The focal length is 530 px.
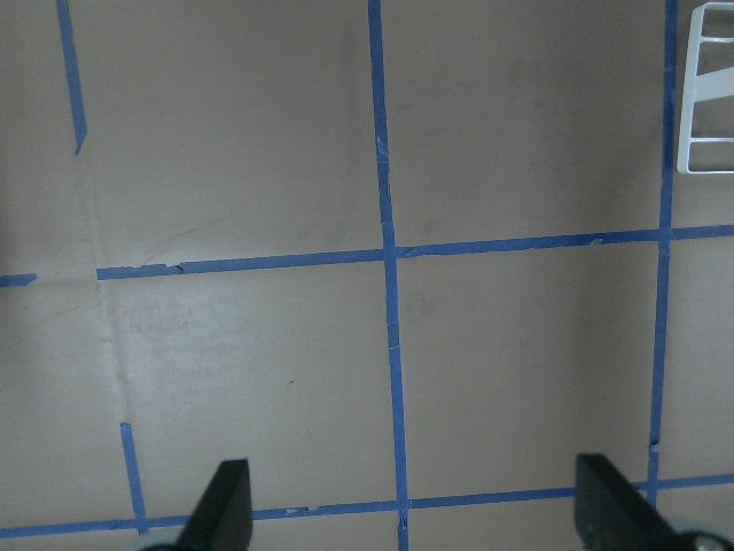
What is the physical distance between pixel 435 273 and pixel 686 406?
0.268 meters

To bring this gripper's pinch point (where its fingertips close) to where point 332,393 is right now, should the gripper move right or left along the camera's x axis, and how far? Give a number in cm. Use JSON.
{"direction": "left", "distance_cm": 4.5}

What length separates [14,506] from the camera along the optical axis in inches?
19.52

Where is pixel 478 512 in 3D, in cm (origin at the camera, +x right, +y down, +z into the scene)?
(10.4, 22.5, 50.7)

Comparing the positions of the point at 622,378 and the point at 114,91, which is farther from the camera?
the point at 622,378

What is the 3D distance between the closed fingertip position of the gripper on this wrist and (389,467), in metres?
0.357

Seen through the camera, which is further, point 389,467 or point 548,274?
point 389,467

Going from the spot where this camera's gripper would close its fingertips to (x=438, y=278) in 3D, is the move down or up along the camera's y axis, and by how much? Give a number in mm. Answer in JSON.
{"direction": "up", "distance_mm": 55}

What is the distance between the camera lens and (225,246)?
45.3cm

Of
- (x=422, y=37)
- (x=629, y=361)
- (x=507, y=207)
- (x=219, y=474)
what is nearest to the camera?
(x=219, y=474)

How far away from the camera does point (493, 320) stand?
471mm

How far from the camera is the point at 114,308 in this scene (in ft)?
1.513

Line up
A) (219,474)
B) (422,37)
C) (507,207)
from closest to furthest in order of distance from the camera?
(219,474) → (422,37) → (507,207)

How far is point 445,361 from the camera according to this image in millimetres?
477

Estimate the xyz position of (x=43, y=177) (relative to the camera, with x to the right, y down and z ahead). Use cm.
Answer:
(-26.9, -8.1, 43.8)

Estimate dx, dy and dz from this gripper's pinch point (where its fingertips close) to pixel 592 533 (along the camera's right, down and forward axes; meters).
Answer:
(0.044, 0.007, -0.026)

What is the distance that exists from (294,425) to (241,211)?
7.78 inches

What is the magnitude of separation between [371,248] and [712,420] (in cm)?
35.8

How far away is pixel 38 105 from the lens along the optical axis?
42.7 cm

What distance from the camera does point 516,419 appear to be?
19.28 inches

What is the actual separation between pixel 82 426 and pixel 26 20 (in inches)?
13.53

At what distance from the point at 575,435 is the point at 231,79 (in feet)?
1.423

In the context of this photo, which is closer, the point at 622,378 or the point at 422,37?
the point at 422,37

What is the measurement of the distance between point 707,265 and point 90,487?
59.2cm

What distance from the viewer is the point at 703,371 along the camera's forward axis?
19.08 inches

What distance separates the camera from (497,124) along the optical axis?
438 mm

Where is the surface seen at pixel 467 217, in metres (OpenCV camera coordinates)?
(0.083, -0.049, 0.453)
